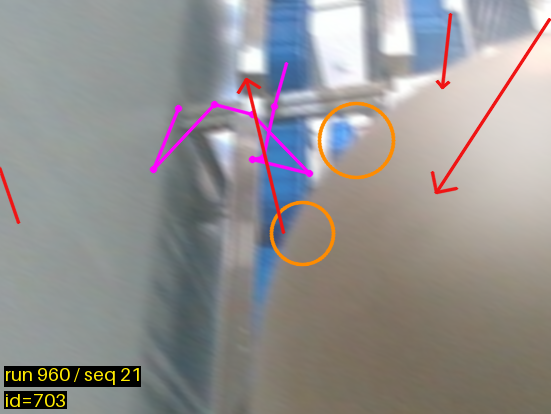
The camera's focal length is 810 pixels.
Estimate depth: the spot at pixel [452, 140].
approximately 81 mm

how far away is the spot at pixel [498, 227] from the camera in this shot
approximately 73 mm

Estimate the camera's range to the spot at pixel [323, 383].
approximately 79 mm

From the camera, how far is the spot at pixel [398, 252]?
approximately 77 mm

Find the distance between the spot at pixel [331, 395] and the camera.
approximately 78 mm

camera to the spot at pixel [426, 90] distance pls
approximately 91 mm

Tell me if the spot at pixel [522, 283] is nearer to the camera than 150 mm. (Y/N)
Y

